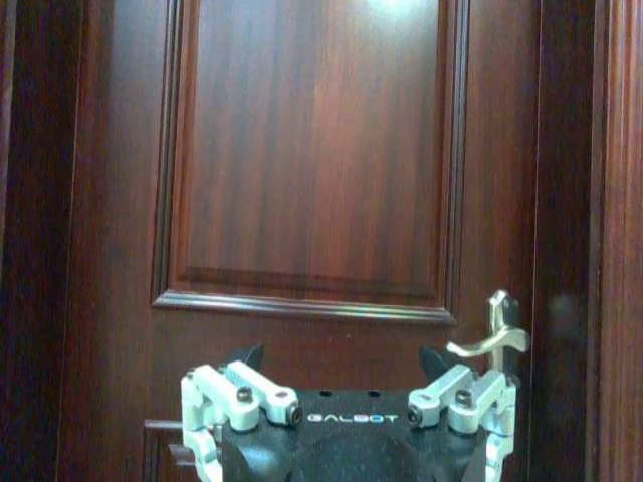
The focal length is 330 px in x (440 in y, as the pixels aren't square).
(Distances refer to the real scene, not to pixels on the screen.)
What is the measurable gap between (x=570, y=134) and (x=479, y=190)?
120 millimetres

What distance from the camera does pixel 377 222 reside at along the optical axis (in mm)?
479

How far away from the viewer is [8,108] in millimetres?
362

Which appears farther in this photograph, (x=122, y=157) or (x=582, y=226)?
(x=122, y=157)

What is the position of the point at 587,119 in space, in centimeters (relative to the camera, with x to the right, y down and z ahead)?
(32.5, -11.8, 40.5)

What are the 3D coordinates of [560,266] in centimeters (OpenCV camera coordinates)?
(31.3, 2.0, 43.6)

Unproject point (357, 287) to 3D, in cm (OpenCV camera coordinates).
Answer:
(4.4, 4.5, 47.5)

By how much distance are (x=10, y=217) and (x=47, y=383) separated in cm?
16.7

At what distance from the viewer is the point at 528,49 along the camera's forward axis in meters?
0.494

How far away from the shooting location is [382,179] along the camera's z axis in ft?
1.578

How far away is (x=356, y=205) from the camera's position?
18.82 inches

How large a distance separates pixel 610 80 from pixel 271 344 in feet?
1.624

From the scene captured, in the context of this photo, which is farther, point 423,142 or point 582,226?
point 423,142

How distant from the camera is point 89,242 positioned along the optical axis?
0.454 m

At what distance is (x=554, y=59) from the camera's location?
1.519 ft

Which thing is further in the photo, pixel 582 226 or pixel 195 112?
pixel 195 112

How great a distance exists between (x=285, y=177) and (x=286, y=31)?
0.163 m

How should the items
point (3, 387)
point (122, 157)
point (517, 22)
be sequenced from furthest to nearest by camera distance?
point (517, 22) > point (122, 157) > point (3, 387)

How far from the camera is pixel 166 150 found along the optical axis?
465mm

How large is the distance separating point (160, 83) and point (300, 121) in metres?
0.206

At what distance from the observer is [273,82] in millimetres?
477

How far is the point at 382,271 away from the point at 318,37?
0.907 feet

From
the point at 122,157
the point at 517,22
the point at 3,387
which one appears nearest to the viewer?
the point at 3,387
